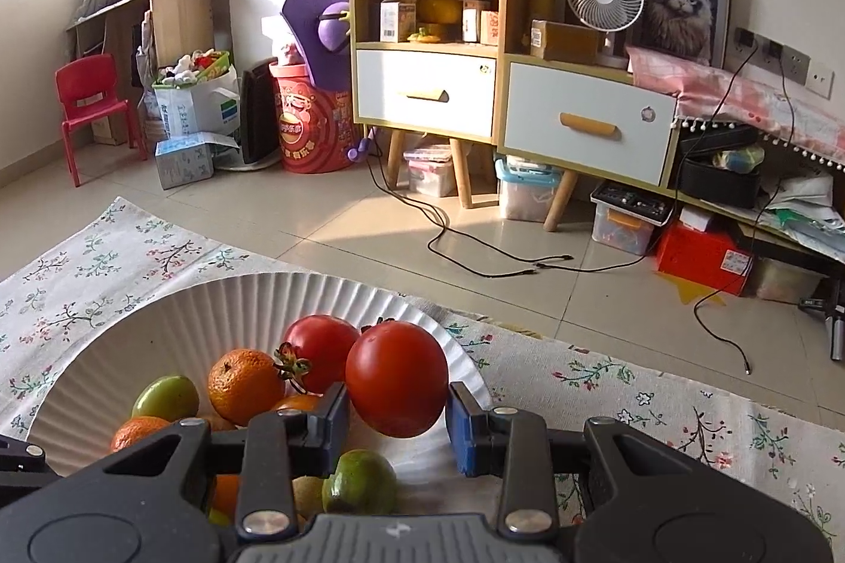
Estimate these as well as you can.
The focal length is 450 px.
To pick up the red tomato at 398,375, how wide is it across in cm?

3.1 cm

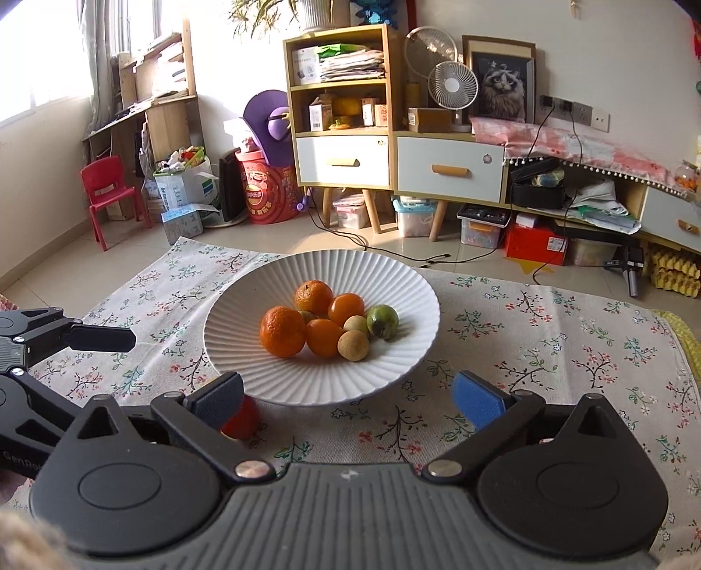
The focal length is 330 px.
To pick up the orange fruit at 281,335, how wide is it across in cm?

3.8 cm

